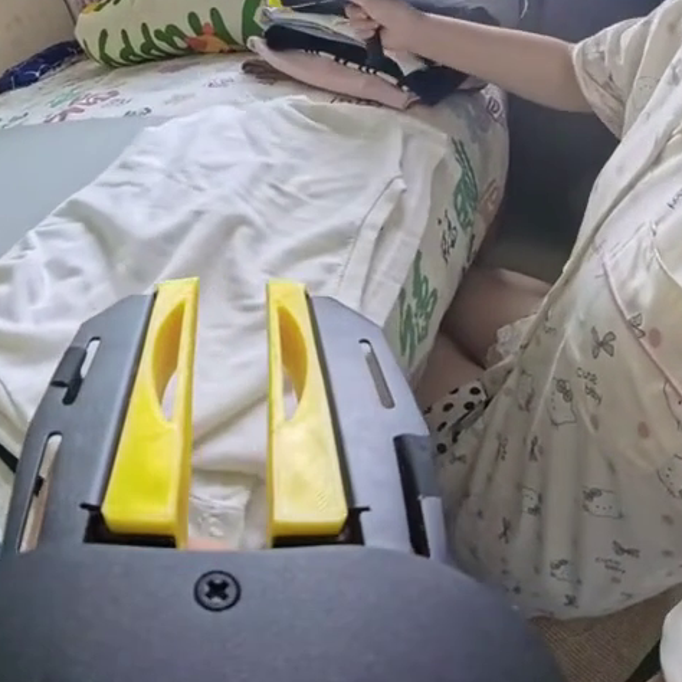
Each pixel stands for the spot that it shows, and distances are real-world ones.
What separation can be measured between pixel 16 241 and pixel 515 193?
1.46m

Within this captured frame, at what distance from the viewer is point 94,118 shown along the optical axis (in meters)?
0.80

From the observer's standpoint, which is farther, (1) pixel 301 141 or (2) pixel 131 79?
(2) pixel 131 79

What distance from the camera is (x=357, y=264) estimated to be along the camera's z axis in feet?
1.34

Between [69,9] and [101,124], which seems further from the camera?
[69,9]

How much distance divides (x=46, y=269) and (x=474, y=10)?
0.98 m

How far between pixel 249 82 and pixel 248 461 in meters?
1.02

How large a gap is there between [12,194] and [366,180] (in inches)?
26.13

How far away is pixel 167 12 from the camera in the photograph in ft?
3.82

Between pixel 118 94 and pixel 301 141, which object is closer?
pixel 301 141

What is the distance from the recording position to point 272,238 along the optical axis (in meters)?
0.44

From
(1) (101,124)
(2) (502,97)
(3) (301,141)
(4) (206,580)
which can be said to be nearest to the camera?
(4) (206,580)

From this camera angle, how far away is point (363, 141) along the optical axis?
0.59 m

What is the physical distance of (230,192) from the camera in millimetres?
506

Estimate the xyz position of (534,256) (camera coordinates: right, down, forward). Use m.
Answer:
(0.670, -0.256, 1.307)

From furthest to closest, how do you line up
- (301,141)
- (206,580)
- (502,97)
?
(502,97) > (301,141) > (206,580)

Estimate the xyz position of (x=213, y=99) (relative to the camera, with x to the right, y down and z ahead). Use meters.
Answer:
(-0.292, -0.595, 0.839)

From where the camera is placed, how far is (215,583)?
53 mm

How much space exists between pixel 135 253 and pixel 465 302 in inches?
31.04

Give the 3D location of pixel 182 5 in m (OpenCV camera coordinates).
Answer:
(-0.552, -1.322, 1.131)

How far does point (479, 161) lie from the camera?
844 mm

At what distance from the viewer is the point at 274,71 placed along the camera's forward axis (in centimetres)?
94.2

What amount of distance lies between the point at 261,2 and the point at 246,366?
1.39 meters
